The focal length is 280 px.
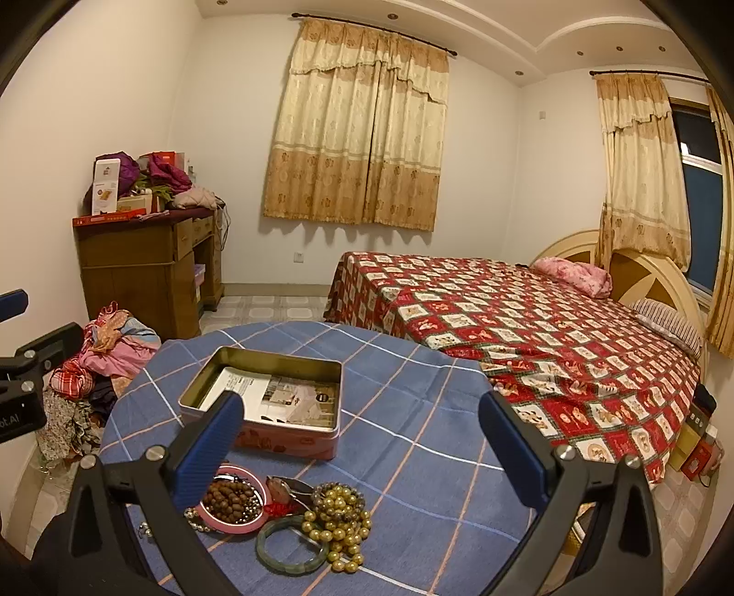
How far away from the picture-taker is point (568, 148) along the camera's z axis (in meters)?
1.742

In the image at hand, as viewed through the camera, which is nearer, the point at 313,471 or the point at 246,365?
the point at 313,471

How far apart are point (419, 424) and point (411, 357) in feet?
0.575

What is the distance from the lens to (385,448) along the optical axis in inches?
12.93

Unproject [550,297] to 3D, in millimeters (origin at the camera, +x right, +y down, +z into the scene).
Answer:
(1014, -82, 1231)

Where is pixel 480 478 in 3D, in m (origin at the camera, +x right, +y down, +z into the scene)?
(0.148, 0.200, 0.274)

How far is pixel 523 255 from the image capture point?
98.90 inches

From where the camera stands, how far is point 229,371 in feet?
1.380

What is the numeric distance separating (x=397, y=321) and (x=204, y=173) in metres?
2.080

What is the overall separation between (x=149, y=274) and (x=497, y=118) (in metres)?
3.339

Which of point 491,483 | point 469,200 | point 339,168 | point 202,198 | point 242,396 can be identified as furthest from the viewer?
point 469,200

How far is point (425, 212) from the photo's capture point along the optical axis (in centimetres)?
242.8

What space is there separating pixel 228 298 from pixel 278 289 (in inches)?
18.09

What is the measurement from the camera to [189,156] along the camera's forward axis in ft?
5.752

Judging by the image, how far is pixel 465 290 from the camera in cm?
109.7

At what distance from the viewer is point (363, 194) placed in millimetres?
2219

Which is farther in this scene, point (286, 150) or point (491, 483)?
point (286, 150)

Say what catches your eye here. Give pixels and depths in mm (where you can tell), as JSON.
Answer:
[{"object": "tin", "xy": [271, 399], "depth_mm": 386}, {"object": "pink bangle", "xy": [256, 525]}, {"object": "round table", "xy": [413, 412], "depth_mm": 397}, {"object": "bed", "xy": [527, 330], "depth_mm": 746}, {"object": "green jade bangle", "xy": [289, 545]}]
